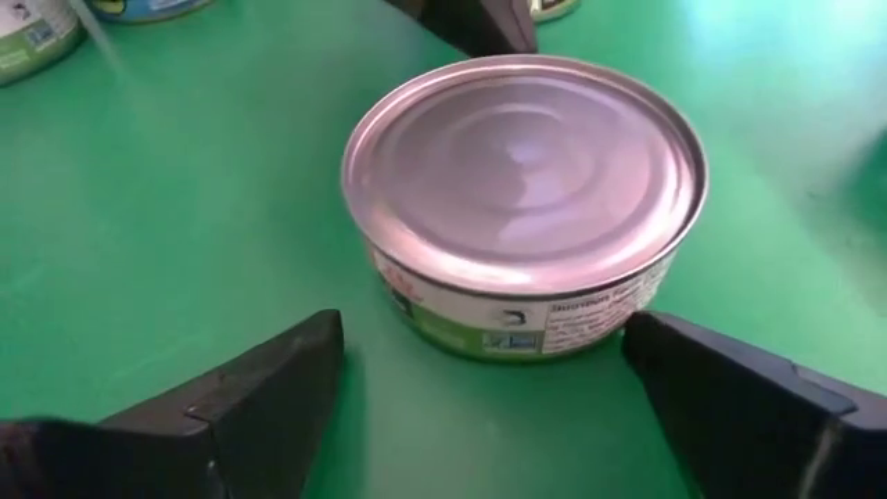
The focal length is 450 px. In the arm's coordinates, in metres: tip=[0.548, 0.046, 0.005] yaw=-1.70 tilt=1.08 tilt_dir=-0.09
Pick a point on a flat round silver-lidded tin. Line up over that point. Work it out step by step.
Flat round silver-lidded tin: at (524, 194)
Spot straight below the gripper: (491, 327)
Error right in the picture ≈ 0.007 m
Error up in the picture ≈ 0.013 m
Picture right, in the arm's axes = (cos(yaw), sin(yaw)) = (cos(-1.70), sin(-1.70)) = (-0.129, -0.992)
Picture up, in the arm's axes = (-sin(yaw), cos(yaw)) = (0.992, -0.129)
Move = error right · picture right + error up · picture up = 0.007 · (-0.129, -0.992) + 0.013 · (0.992, -0.129) = (0.012, -0.009) m
Goal = tip + move = (0.548, 0.046) + (0.012, -0.009) = (0.560, 0.037) m
Distance to move = √(0.012² + (-0.009)²) = 0.015 m
Already lined up (within 0.02 m)? 0.015 < 0.02, so yes
